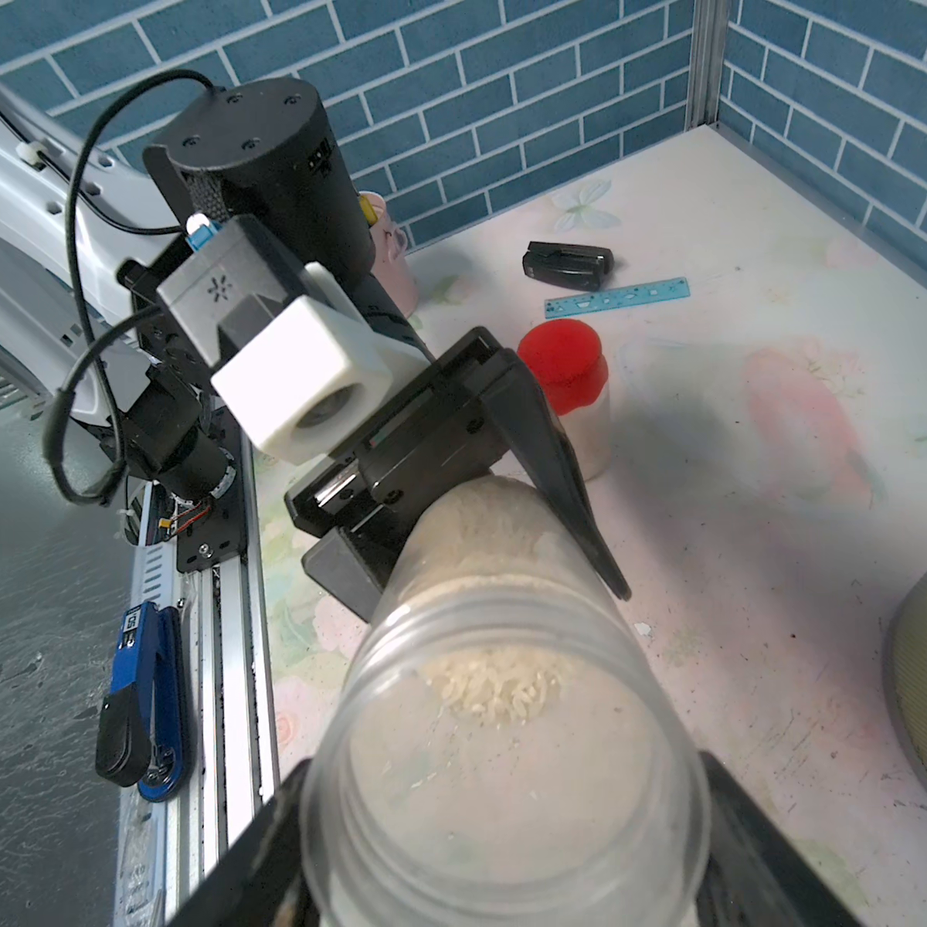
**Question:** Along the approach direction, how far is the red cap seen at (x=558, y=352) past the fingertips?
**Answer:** 33.6 cm

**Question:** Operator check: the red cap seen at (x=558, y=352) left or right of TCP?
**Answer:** right

